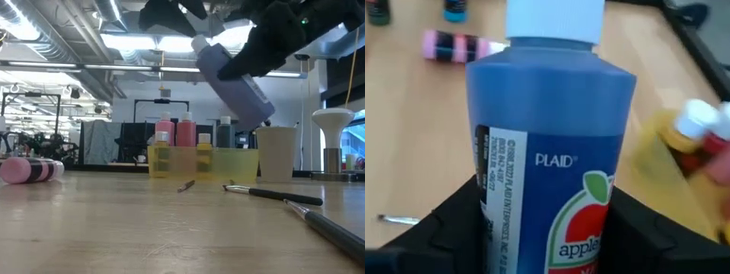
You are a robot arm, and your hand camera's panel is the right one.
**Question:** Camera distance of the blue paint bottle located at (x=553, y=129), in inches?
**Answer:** 2.8

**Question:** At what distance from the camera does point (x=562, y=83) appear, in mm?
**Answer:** 68

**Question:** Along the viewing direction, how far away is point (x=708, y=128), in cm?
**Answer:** 27.7

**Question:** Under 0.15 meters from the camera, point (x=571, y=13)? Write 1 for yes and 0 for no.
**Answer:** 1

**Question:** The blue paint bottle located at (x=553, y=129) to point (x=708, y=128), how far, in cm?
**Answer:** 24.6

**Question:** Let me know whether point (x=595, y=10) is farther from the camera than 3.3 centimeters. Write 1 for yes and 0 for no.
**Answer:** 1

